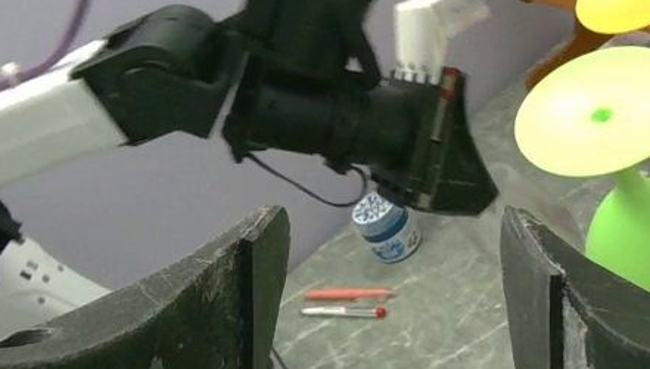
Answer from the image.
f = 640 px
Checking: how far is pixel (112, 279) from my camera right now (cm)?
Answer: 84.1 cm.
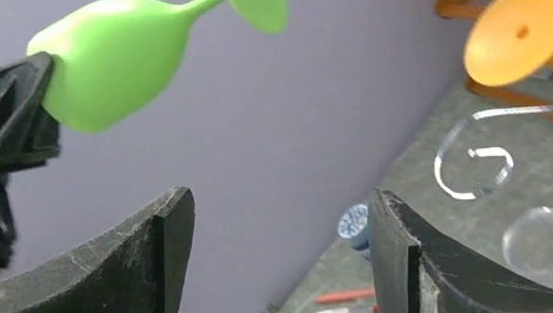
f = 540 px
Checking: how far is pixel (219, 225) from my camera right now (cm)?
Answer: 87.2 cm.
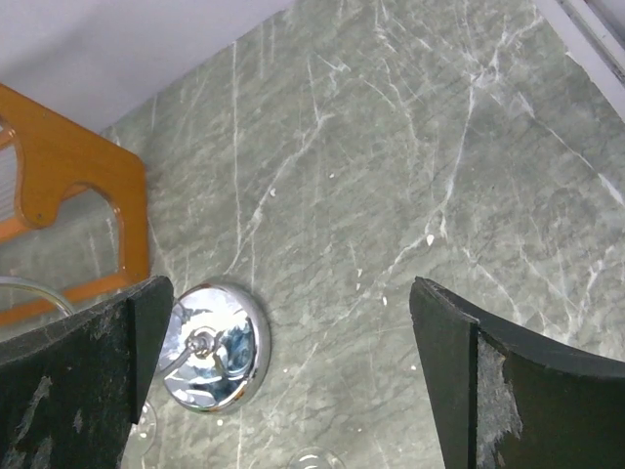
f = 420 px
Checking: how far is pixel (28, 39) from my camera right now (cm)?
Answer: 51.9 cm.
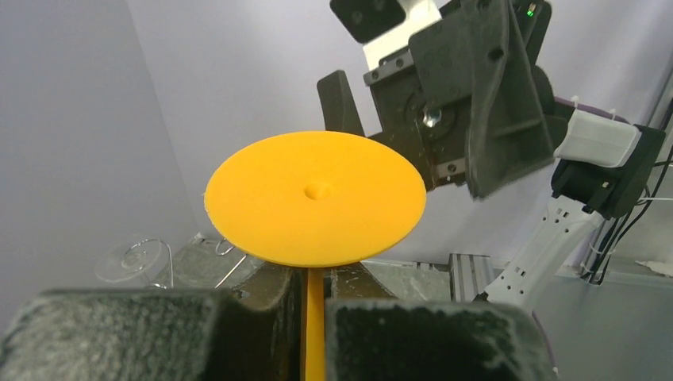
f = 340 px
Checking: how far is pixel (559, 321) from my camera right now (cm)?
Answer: 66.2 cm.
